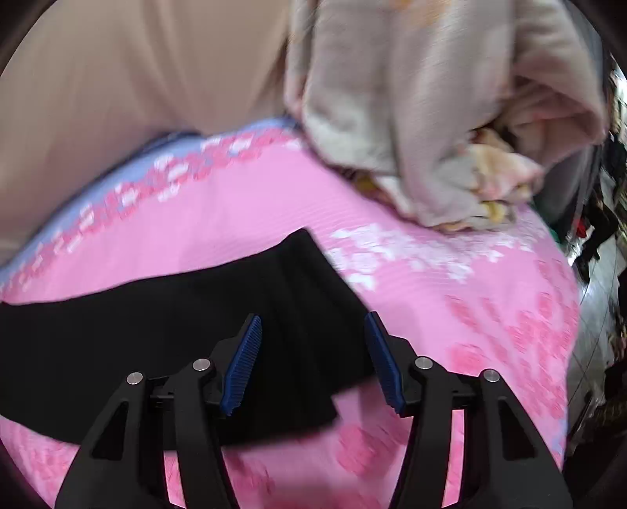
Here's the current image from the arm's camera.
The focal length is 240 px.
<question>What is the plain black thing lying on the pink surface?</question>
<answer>a piece of fabric</answer>
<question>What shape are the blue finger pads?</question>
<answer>long, narrow rectangles</answer>
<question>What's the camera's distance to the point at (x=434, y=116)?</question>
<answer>around 18 centimeters</answer>
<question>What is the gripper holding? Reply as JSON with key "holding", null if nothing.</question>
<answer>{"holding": null}</answer>
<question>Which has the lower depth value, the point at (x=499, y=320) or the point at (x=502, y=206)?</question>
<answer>the point at (x=499, y=320)</answer>
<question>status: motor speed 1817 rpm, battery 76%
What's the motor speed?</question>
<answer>1817 rpm</answer>
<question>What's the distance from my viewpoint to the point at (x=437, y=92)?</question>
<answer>around 16 centimeters</answer>
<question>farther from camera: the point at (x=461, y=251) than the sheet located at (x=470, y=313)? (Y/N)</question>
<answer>Y</answer>
